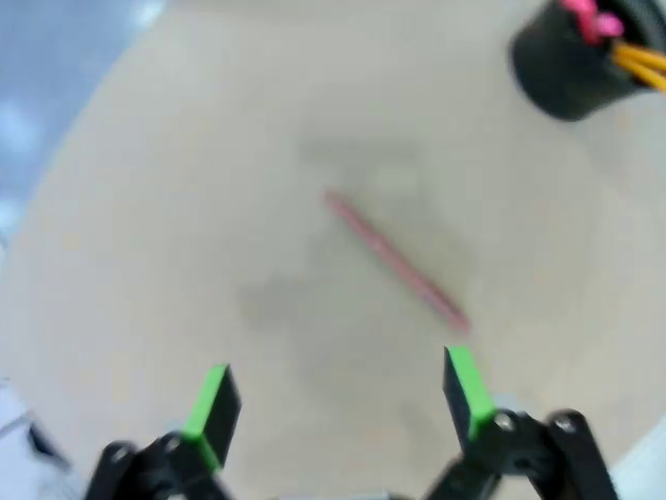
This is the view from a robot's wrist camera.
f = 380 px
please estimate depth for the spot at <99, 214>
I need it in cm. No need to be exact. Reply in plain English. The spot at <99, 214> has a depth from the camera of 29 cm.
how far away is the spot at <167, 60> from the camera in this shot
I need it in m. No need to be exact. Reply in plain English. The spot at <167, 60> lies at roughly 0.27 m from the camera.
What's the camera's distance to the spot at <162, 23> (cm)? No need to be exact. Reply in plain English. Along the camera's viewing axis, the spot at <162, 23> is 26 cm out.
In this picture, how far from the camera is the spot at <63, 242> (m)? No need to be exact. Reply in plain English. The depth of the spot at <63, 242> is 0.30 m.
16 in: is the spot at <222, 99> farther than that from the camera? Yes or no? no
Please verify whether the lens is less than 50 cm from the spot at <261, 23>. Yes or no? yes
